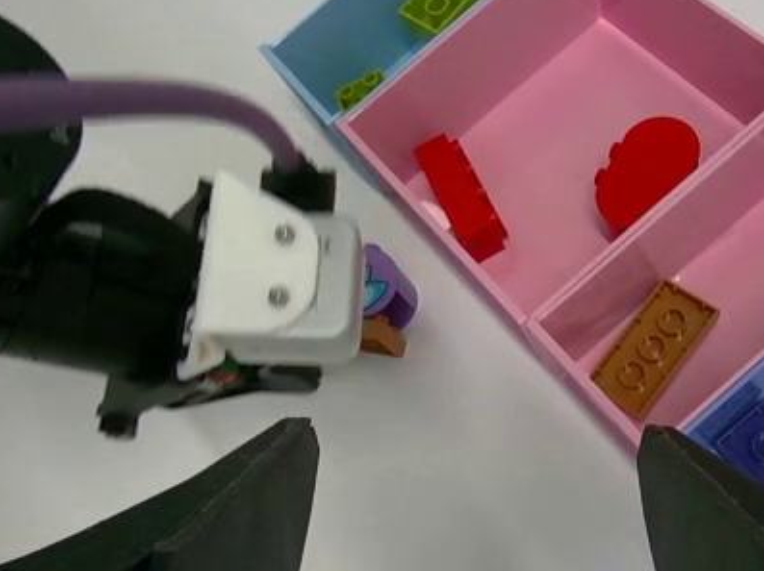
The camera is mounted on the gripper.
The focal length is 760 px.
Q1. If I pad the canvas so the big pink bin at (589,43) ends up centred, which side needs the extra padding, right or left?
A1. right

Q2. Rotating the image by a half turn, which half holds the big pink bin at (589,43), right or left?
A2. left

